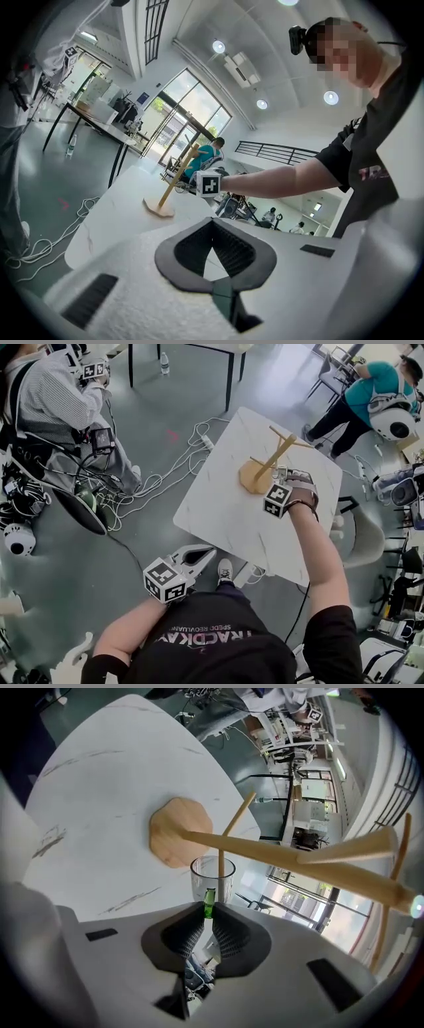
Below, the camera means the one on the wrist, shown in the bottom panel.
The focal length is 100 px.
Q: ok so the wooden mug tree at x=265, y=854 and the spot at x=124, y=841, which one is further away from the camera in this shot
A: The spot at x=124, y=841.
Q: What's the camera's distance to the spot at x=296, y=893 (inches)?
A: Around 111.3 inches.
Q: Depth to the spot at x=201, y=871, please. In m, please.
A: Around 0.141 metres.
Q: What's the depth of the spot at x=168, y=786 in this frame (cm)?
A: Around 17.9 centimetres.
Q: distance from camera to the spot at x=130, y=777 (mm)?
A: Around 129 millimetres.
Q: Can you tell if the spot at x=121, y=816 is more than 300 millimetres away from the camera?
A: No.
